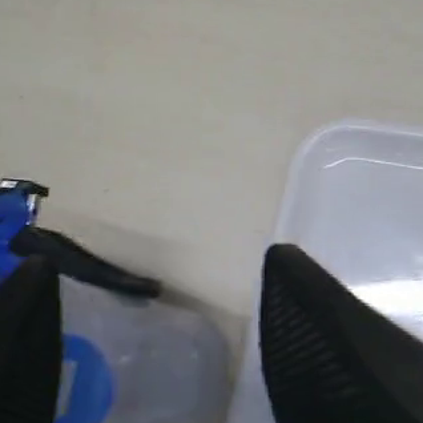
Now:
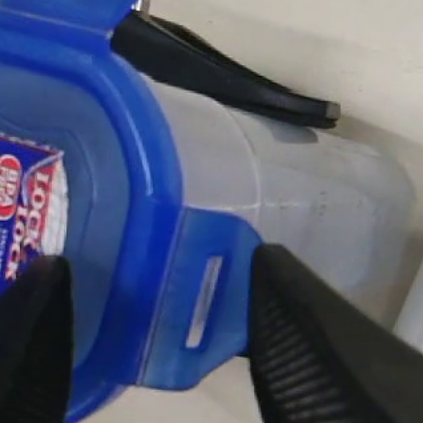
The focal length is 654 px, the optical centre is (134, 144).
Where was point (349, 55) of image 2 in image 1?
[177, 250]
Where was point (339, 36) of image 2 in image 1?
[170, 237]
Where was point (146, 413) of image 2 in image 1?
out of view
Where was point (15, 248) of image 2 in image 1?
out of view
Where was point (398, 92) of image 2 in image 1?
[209, 275]
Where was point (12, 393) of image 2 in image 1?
on the gripper
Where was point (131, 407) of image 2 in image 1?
out of view
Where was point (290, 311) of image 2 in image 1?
on the gripper
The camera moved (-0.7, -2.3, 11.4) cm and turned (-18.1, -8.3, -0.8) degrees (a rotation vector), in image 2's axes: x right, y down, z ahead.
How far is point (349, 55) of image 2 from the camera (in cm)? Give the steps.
Same point in image 1: (177, 250)
Lens distortion: small
Corrected for the turn = (177, 250) rotated by (18.1, 8.3, 0.8) degrees = (274, 43)
Disparity in x = 274 − 349 = -75 px
Pixels from centre = 274 − 134 = 140 px
Depth = (focal length × move right − pixels from centre × move ahead) ÷ disparity = (654 × (-0.7) − 140 × 11.4) ÷ (-75) = (-457.8 − 1596) ÷ (-75) = -2053.8 ÷ (-75) = 27.4 cm
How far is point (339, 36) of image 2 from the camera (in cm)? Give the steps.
Same point in image 1: (170, 237)
Lens distortion: small
Corrected for the turn = (170, 237) rotated by (18.1, 8.3, 0.8) degrees = (268, 29)
Disparity in x = 268 − 339 = -71 px
Pixels from centre = 268 − 134 = 134 px
Depth = (focal length × move right − pixels from centre × move ahead) ÷ disparity = (654 × (-0.7) − 134 × 11.4) ÷ (-71) = (-457.8 − 1527.6) ÷ (-71) = -1985.4 ÷ (-71) = 28.0 cm
